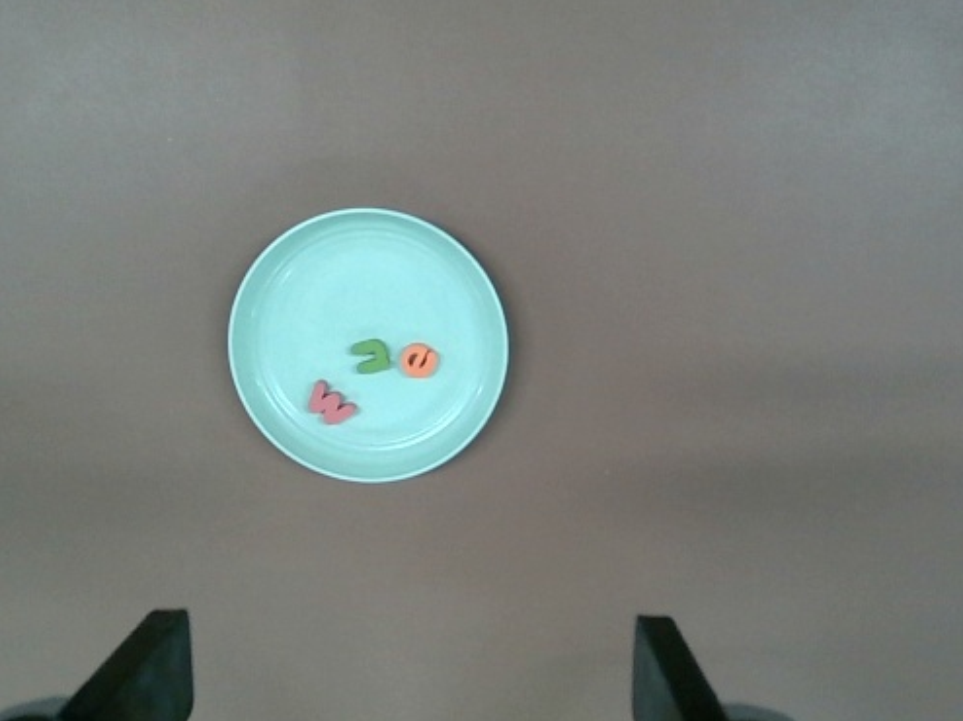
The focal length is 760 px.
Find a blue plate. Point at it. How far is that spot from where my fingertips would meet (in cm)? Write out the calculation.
Where the fingertips would meet: pixel (419, 632), depth ≈ 16.4 cm
Blue plate: pixel (353, 275), depth ≈ 54.1 cm
Ahead = object depth − fingertip depth = 54.1 − 16.4 = 37.7 cm
Right of the fingertips ≈ -7.1 cm
Down from the fingertips ≈ -11.8 cm
Distance = √(ahead² + right² + down²) = √(37.7² + (-7.1)² + (-11.8)²) = 40.1 cm
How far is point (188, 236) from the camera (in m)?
0.544
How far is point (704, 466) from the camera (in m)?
0.575
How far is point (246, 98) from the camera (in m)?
0.523
